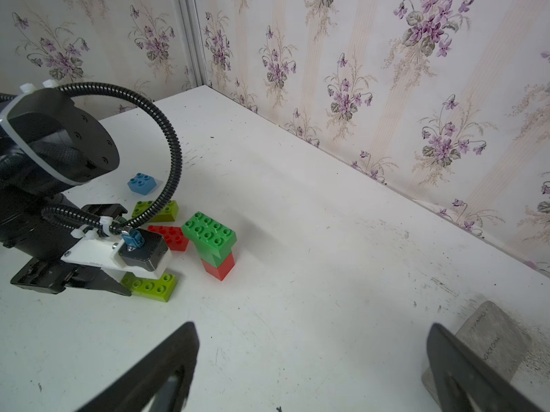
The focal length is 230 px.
Along the gripper's pointing direction, the grey block lies ahead of the fingertips by fifteen centimetres.
The axial distance from the jaws to the wide green brick at 156,289 is seventeen centimetres.
The left/right displacement of the wide green brick at 156,289 relative to the tool tip is twenty-one centimetres left.
